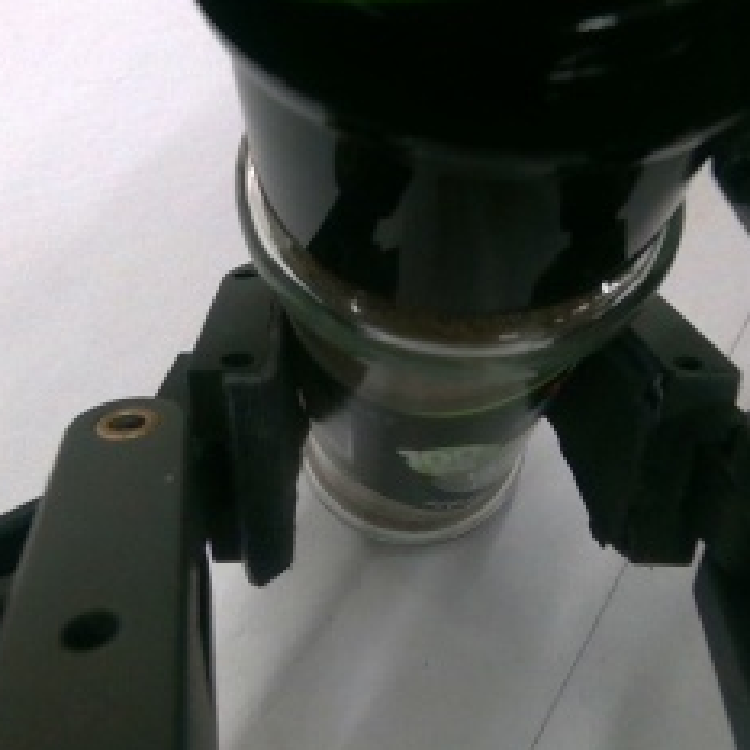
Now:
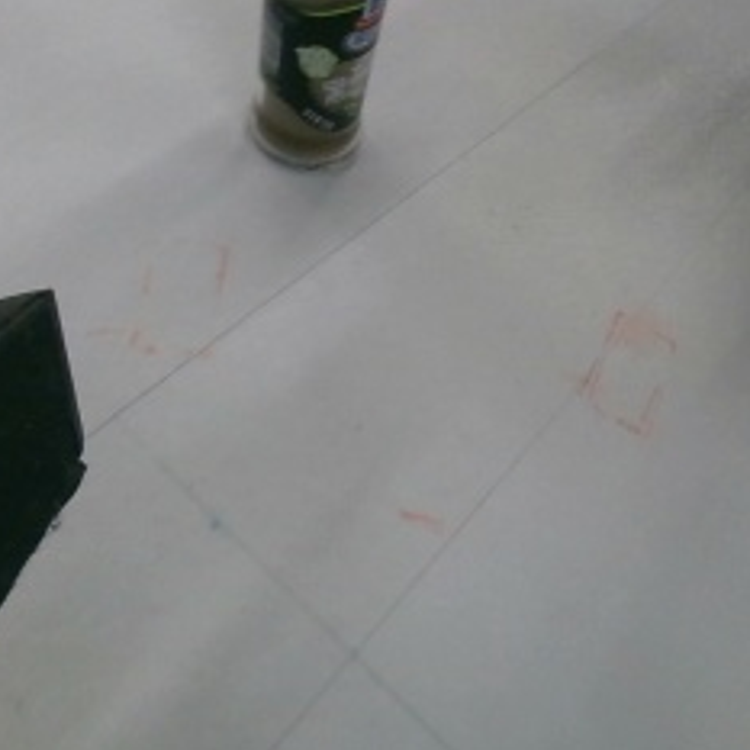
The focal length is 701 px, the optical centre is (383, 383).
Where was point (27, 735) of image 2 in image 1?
out of view
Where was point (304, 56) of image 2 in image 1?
[419, 458]
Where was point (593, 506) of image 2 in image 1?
out of view
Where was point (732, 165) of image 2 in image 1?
out of view
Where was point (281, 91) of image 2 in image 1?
[371, 482]
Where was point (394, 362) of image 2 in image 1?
out of view
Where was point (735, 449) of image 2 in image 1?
out of view
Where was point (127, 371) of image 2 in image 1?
out of view
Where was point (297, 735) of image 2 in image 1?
out of view
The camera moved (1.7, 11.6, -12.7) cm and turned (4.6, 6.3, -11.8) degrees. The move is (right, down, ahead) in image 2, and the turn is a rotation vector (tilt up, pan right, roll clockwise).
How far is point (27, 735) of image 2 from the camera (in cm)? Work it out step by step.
Same point in image 1: out of view, so can't triangulate
Estimated depth ≈ 15.6 cm
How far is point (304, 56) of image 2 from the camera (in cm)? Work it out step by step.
Same point in image 1: (419, 458)
Lens distortion: small
Corrected for the turn = (419, 458) rotated by (-4.6, -6.3, 11.8) degrees = (320, 513)
Shift in y = 513 − 56 = 457 px
Pixels from centre = 513 − 383 = 130 px
Depth = (focal length × move down − pixels from centre × move ahead) / shift = (701 × 11.6 − 130 × (-12.7)) / 457 = (8131.6 − (-1651)) / 457 = 9782.6 / 457 = 21.4 cm
